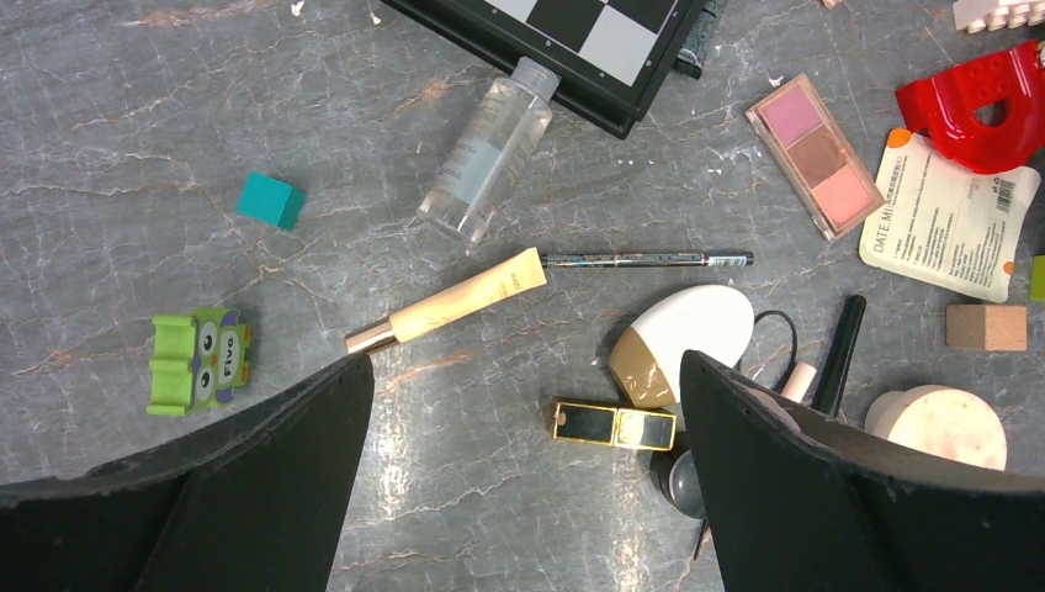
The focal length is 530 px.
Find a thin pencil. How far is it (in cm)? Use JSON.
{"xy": [647, 259], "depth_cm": 33.9}
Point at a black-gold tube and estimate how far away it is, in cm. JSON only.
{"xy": [614, 426], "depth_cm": 32.1}
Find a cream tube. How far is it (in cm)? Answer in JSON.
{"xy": [451, 307], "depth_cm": 31.8}
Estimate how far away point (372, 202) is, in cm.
33.0
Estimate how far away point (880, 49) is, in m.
0.370
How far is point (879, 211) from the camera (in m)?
0.364
